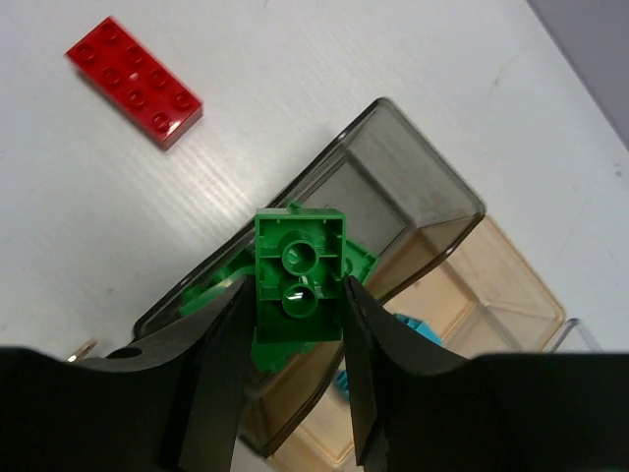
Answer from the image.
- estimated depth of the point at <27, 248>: 20.2 centimeters
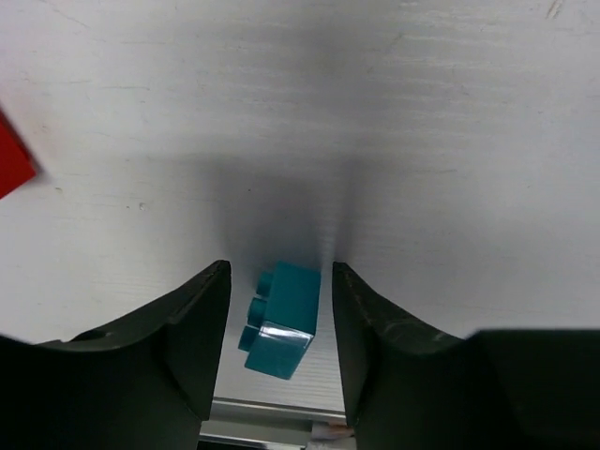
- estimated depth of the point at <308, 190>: 13.1 centimeters
